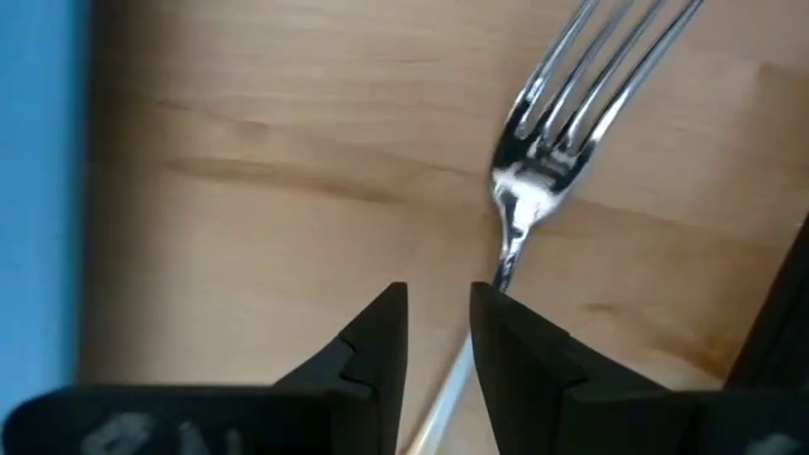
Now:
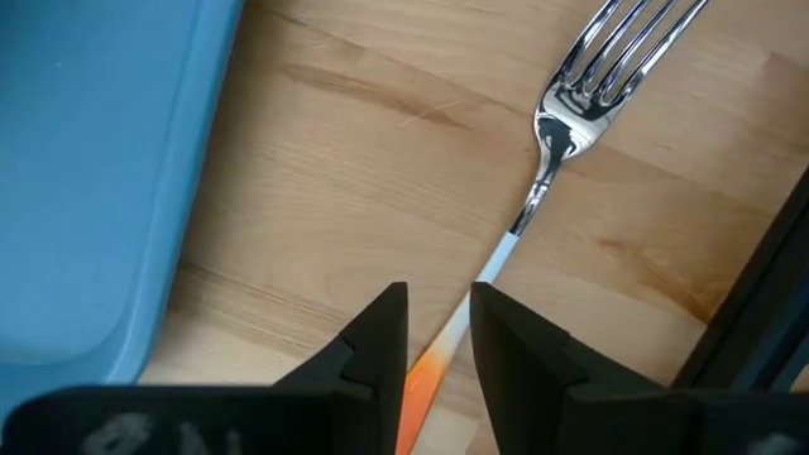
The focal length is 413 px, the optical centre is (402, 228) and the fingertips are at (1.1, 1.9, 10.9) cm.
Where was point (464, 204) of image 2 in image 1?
[422, 288]
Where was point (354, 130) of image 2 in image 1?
[275, 224]
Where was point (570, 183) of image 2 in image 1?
[544, 247]
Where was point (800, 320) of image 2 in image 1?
out of view
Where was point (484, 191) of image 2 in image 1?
[445, 270]
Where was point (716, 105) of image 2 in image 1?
[702, 134]
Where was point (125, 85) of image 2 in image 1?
out of view
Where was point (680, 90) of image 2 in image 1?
[659, 123]
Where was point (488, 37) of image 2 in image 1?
[419, 92]
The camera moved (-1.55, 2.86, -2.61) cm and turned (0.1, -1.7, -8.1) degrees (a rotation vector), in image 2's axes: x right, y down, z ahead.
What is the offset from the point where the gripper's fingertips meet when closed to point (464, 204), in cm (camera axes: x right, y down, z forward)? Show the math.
Match in image 1: (422, 288)
Lens distortion: small
With the camera's turn undone = (422, 288) rotated by (-0.1, 1.7, 8.1) degrees = (426, 292)
Shift in y = 292 - 204 = 88 px
Pixels from centre = 292 - 228 = 64 px
Depth = (focal length · move down - pixels from centre · move ahead) / shift = (413 · 2.86 - 64 · (-2.61)) / 88 = (1181.18 - (-167.04)) / 88 = 1348.22 / 88 = 15.3 cm
Right of the camera = (x - centre x) · depth / focal length = (464 - 402) · 15.3 / 413 = 2.3 cm
Down from the camera = (y - centre y) · depth / focal length = (204 - 228) · 15.3 / 413 = -0.9 cm
From the fingertips = (right, down, depth) - fingertips = (2.3, -0.9, 15.3) - (1.1, 1.9, 10.9) = (1.2, -2.8, 4.4) cm
If I closed now, would that point be between the fingertips? no
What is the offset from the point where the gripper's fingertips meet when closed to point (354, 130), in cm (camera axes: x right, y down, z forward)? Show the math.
Match in image 1: (275, 224)
Lens distortion: small
With the camera's turn undone = (275, 224) rotated by (-0.1, 1.7, 8.1) degrees = (290, 208)
Shift in y = 208 - 130 = 78 px
Pixels from centre = 208 - 228 = -20 px
Depth = (focal length · move down - pixels from centre · move ahead) / shift = (413 · 2.86 - (-20) · (-2.61)) / 78 = (1181.18 - 52.2) / 78 = 1128.98 / 78 = 14.5 cm
Right of the camera = (x - centre x) · depth / focal length = (354 - 402) · 14.5 / 413 = -1.7 cm
Down from the camera = (y - centre y) · depth / focal length = (130 - 228) · 14.5 / 413 = -3.4 cm
From the fingertips = (right, down, depth) - fingertips = (-1.7, -3.4, 14.5) - (1.1, 1.9, 10.9) = (-2.8, -5.3, 3.6) cm
If I closed now, would that point be between the fingertips? no
